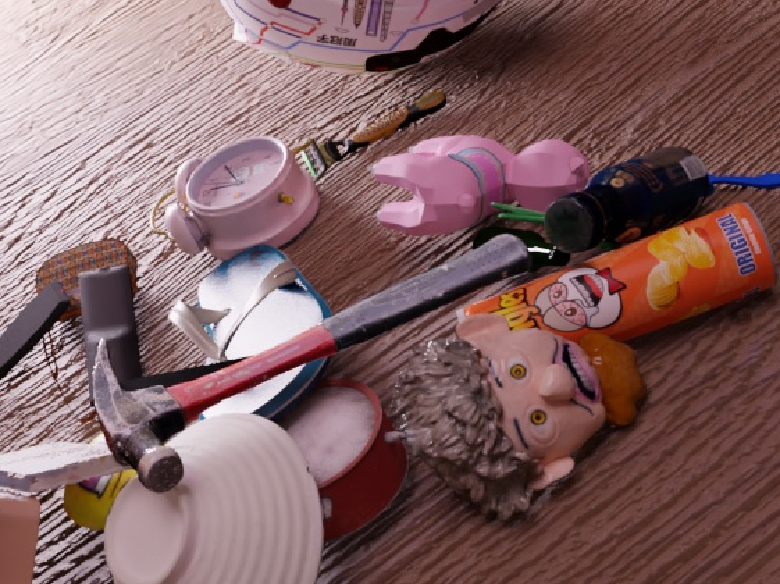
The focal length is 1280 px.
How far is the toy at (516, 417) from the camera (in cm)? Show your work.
Edges: (448, 487), (620, 341)
Actual size across the view ≈ 14.7 cm
Size in the image = √((620 - 448)² + (487 - 341)²) = 226 px
Distance from the camera = focal length × actual size / size in the image = 1280 × 14.7 / 226 = 83.3 cm
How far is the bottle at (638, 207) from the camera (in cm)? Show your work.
Edges: (545, 231), (707, 172)
Actual size across the view ≈ 12.4 cm
Size in the image = √((707 - 545)² + (231 - 172)²) = 172 px
Distance from the camera = focal length × actual size / size in the image = 1280 × 12.4 / 172 = 92.3 cm
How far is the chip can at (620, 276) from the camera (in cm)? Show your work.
Edges: (460, 335), (760, 224)
Actual size across the view ≈ 22.4 cm
Size in the image = √((760 - 460)² + (335 - 224)²) = 320 px
Distance from the camera = focal length × actual size / size in the image = 1280 × 22.4 / 320 = 89.6 cm
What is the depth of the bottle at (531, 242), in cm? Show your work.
Edges: (479, 229), (564, 265)
Actual size across the view ≈ 6.8 cm
Size in the image = √((564 - 479)² + (265 - 229)²) = 92 px
Distance from the camera = focal length × actual size / size in the image = 1280 × 6.8 / 92 = 94.6 cm
